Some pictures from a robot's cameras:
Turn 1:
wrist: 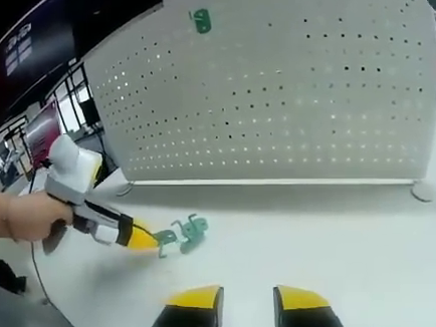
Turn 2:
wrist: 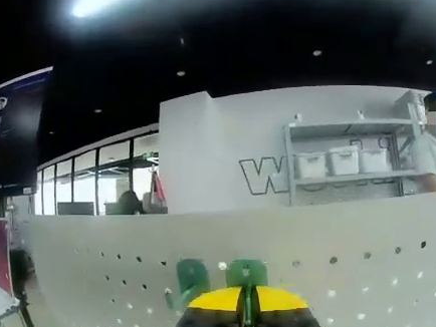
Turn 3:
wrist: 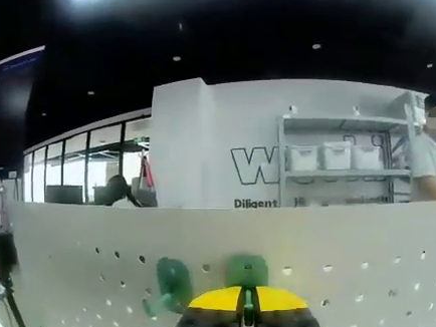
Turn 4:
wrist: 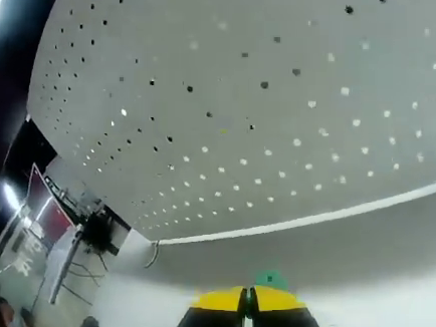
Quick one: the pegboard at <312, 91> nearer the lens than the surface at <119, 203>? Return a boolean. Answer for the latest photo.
true
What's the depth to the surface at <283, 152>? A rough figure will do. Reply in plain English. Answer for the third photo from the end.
About 99 inches.
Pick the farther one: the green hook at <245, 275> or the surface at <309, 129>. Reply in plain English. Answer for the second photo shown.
The surface at <309, 129> lies farther out.
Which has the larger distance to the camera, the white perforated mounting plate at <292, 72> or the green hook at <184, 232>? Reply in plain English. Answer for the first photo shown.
The green hook is the farther one.
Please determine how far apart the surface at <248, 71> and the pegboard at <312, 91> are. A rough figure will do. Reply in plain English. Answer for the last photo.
Somewhere around 2 inches.
